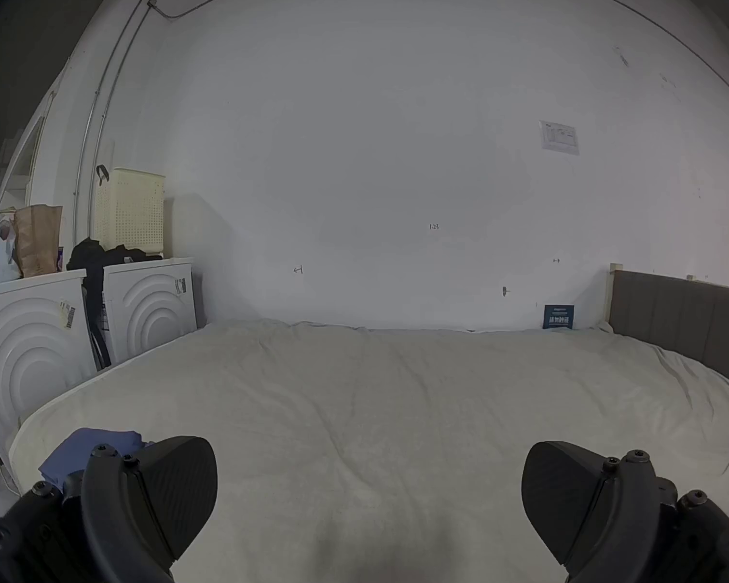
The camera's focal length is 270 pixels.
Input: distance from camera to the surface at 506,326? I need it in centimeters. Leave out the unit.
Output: 117.5
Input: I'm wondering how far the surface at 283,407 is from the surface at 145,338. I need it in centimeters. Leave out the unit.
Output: 89.6
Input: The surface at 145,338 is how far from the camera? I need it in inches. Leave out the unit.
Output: 37.4
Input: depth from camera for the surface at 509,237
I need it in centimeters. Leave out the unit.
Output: 113.0
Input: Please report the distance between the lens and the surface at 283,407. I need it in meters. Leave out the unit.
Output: 0.530
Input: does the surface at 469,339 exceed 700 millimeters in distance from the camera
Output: yes
